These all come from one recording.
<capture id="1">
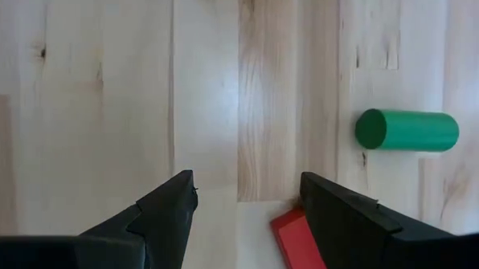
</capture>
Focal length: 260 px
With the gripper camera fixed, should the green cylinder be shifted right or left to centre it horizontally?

Left

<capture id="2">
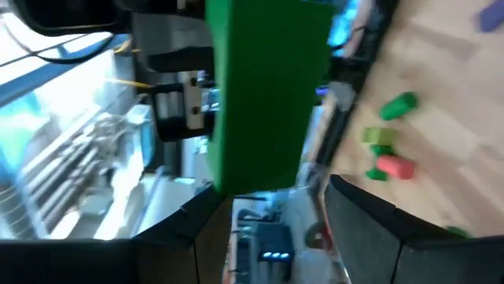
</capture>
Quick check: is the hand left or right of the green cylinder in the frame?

Left

